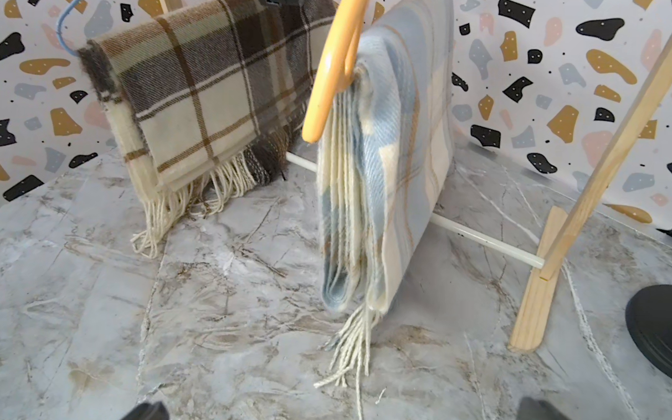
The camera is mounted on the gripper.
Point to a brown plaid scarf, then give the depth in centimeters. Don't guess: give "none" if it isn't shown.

<201, 85>, 46.3 cm

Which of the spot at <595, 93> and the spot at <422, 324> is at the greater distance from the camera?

The spot at <595, 93>

